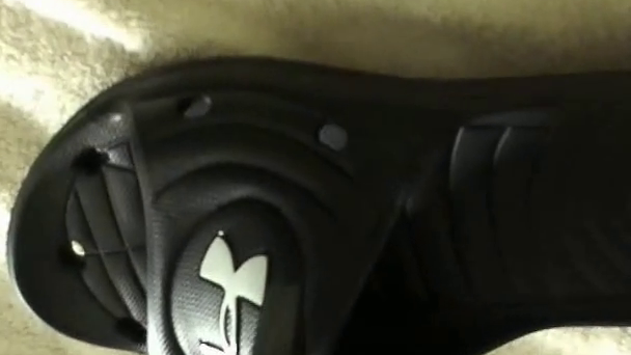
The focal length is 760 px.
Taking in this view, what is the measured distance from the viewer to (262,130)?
0.773 feet

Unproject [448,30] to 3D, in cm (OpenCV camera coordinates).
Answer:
(4.3, -4.7, 24.4)

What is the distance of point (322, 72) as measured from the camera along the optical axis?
24.3cm

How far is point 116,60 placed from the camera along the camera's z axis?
275mm

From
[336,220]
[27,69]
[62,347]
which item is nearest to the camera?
[336,220]

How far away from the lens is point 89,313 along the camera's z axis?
1.020 feet

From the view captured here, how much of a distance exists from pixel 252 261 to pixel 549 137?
0.099 metres

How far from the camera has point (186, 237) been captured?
0.798 ft

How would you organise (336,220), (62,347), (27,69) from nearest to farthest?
(336,220) → (27,69) → (62,347)

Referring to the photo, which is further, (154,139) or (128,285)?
(128,285)

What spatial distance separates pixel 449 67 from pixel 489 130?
2.9cm

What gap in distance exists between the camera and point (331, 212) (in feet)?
0.738

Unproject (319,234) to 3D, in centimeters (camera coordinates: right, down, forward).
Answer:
(0.1, 1.7, 22.3)

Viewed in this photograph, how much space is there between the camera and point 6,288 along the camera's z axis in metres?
0.356

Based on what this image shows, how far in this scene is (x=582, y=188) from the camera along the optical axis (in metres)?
0.241

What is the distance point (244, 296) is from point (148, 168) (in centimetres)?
5.4

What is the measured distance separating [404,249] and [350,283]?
50 mm

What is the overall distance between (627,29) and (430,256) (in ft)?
0.316

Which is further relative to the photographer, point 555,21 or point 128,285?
point 128,285

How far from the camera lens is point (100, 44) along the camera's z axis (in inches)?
10.77

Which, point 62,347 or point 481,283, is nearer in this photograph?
point 481,283

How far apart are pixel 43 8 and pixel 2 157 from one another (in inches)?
2.74

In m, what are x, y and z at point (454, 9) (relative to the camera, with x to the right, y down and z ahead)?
(0.044, -0.052, 0.241)
